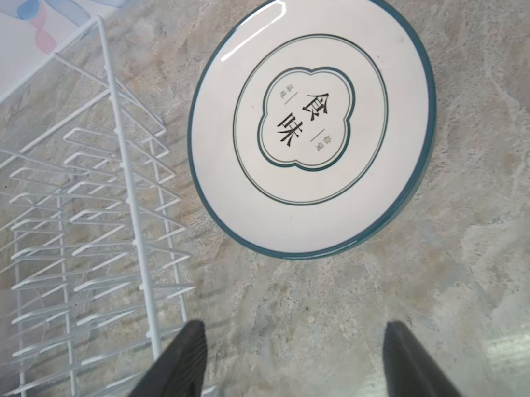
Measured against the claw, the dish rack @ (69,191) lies left.
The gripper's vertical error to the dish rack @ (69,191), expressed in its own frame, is 12.8 cm down.
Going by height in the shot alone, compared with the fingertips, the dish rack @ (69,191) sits higher.
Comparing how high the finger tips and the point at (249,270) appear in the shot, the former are lower.
